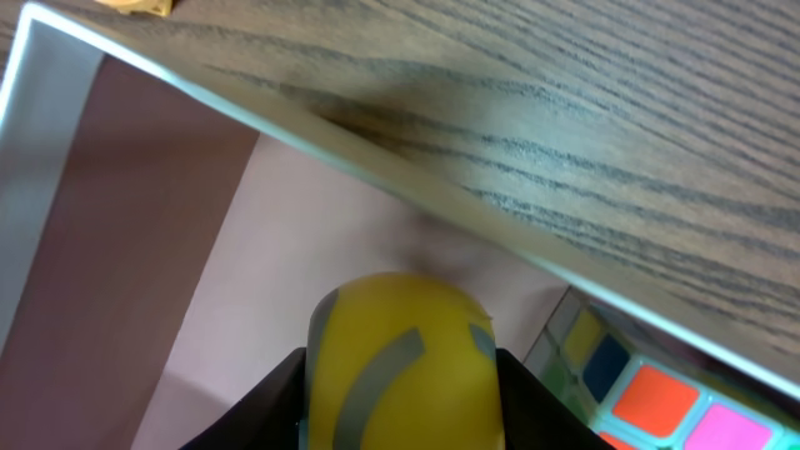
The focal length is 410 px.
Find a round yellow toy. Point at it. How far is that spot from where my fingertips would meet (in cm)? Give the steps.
Where the fingertips would meet: pixel (395, 372), depth ~ 9.5 cm
Round yellow toy: pixel (404, 388), depth ~ 7.5 cm
Forward = object depth - fingertip depth = 7.5 - 9.5 = -2.0 cm
Right of the fingertips ~ 0.2 cm
Down from the fingertips ~ -0.4 cm
Distance = sqrt(forward**2 + right**2 + down**2) = sqrt((-2.0)**2 + 0.2**2 + (-0.4)**2) = 2.0 cm
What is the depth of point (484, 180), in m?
0.15
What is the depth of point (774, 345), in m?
0.15
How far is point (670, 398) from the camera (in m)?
0.10
